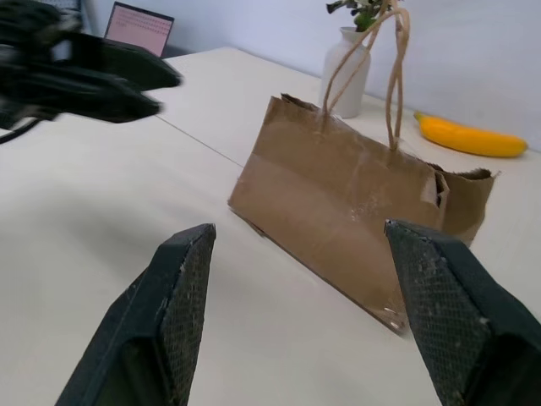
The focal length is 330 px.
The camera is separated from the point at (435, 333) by 2.9 in.
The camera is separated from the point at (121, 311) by 2.5 in.
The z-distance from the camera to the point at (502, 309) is 2.4 in.
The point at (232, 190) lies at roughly 14.4 in from the camera.
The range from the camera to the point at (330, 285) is 11.5 in.
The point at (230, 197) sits 14.5 in from the camera.
